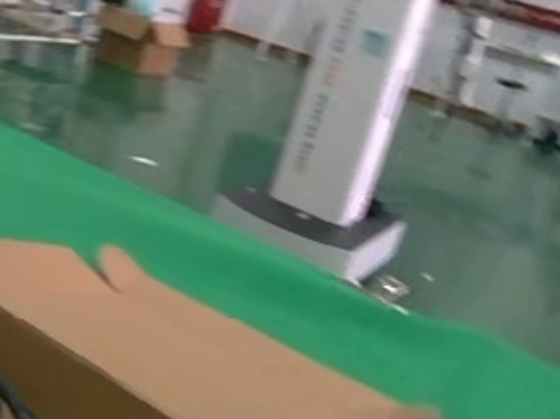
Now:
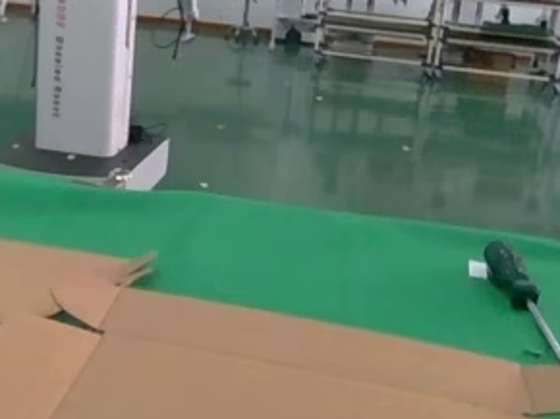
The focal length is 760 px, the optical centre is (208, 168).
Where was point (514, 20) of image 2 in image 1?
out of view
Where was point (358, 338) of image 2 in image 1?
out of view
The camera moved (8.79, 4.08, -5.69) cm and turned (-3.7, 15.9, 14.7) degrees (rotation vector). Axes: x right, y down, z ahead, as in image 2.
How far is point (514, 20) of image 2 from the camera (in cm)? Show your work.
In image 1: out of view, so can't triangulate
Depth by eye ≈ 592.4 cm
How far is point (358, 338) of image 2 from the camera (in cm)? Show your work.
In image 1: out of view, so can't triangulate
Depth by eye ≈ 53.7 cm
